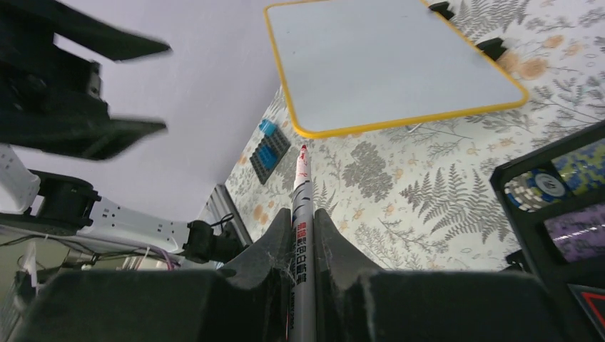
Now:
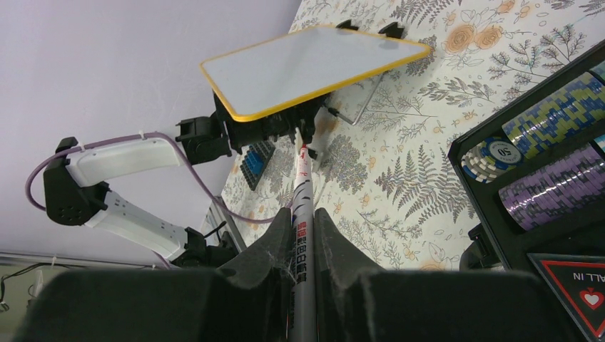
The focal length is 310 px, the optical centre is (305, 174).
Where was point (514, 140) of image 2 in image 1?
[564, 175]
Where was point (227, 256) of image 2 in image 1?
[230, 248]
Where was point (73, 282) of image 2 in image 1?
on the gripper
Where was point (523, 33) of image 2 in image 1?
[569, 71]
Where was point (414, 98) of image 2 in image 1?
hidden
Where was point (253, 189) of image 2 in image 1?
[263, 183]
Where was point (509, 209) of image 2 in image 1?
[556, 241]
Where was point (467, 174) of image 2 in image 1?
[510, 201]
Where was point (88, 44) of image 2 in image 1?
[110, 16]
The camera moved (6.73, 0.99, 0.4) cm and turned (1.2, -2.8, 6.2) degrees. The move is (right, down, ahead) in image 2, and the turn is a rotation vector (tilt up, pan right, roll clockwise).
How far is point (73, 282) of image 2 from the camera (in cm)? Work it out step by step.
Match in image 1: it moves with the camera, so can't triangulate
Depth ~ 3.2 cm
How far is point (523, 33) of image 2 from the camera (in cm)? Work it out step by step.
Match in image 1: (569, 71)
Lens distortion: small
With the camera's turn undone = (569, 71) rotated by (-1.2, 2.8, -6.2) degrees = (581, 44)
Disparity in x = 581 - 523 = 58 px
Pixels from centre = 581 - 305 = 276 px
Depth = (focal length * move right - pixels from centre * move ahead) / disparity = (310 * 6.73 - 276 * 0.4) / 58 = (2086.3 - 110.4) / 58 = 1975.9 / 58 = 34.1 cm
